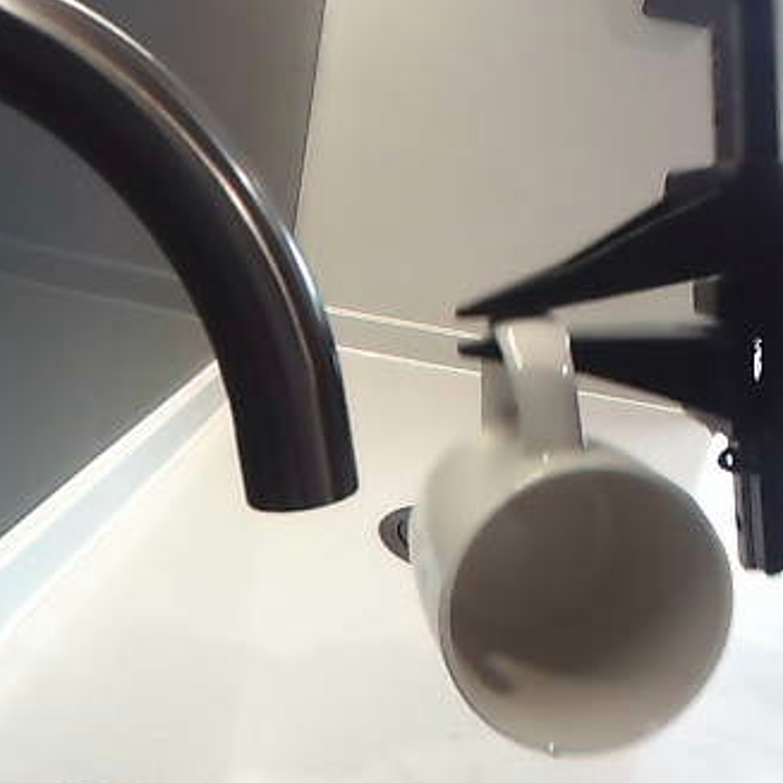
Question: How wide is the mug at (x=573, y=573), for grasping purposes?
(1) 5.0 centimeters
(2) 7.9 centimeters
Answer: (2) 7.9 centimeters

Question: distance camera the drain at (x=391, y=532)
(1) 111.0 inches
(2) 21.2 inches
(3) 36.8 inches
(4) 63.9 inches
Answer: (3) 36.8 inches

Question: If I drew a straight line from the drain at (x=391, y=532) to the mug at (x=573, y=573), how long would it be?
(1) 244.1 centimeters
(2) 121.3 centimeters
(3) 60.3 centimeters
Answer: (3) 60.3 centimeters

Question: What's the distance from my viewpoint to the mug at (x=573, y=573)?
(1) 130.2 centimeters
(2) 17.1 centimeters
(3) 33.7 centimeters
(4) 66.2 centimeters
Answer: (3) 33.7 centimeters

